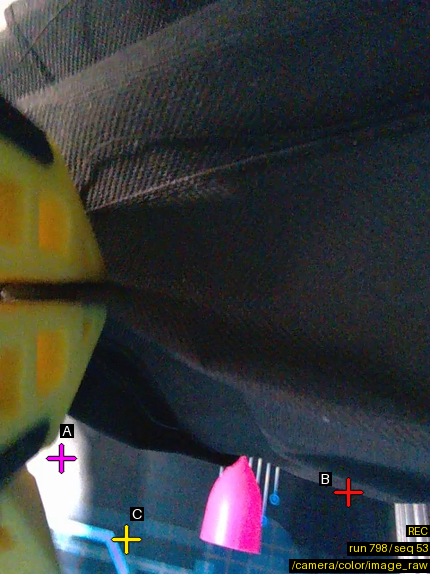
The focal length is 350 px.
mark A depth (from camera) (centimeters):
70
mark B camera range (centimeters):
68
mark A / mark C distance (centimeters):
20
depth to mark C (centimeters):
63
